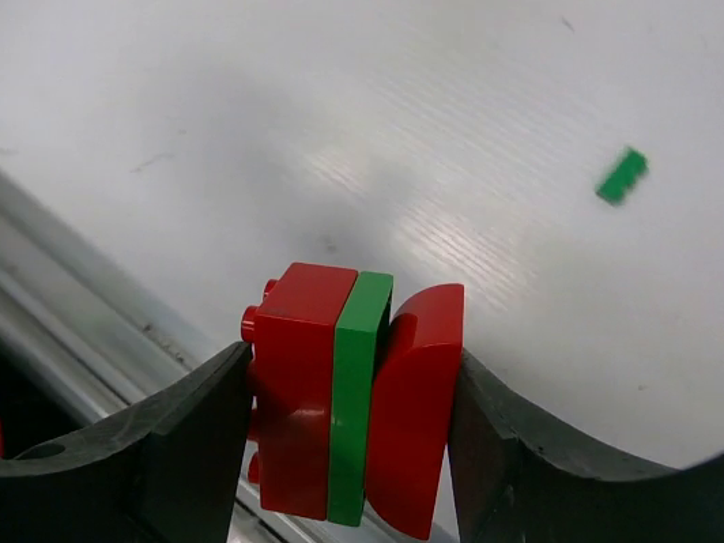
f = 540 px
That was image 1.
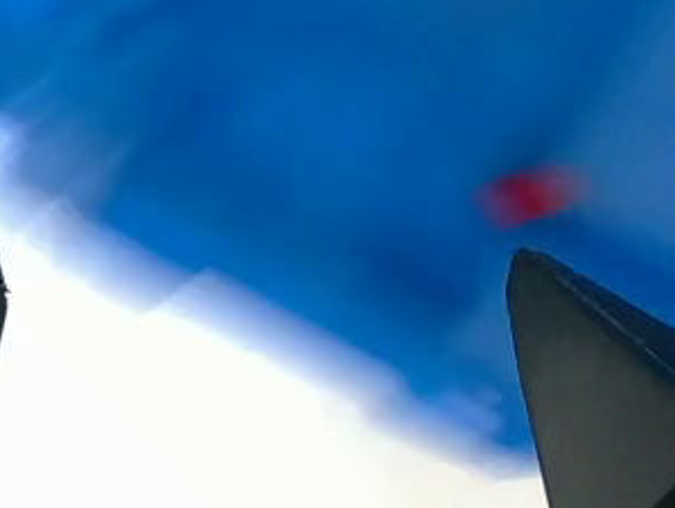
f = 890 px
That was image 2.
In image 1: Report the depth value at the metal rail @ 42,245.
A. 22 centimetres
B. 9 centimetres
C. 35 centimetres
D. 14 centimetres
C. 35 centimetres
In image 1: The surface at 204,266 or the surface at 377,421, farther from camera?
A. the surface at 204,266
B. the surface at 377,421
A. the surface at 204,266
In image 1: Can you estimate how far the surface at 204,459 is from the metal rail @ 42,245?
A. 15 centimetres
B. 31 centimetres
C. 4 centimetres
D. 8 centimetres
B. 31 centimetres
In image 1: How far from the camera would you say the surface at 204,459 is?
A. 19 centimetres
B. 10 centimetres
B. 10 centimetres
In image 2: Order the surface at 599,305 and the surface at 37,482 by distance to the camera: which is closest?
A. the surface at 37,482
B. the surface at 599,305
B. the surface at 599,305
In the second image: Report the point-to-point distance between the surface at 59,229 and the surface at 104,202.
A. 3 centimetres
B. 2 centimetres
A. 3 centimetres
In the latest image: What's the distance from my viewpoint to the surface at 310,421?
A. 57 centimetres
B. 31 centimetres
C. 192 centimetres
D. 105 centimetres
B. 31 centimetres
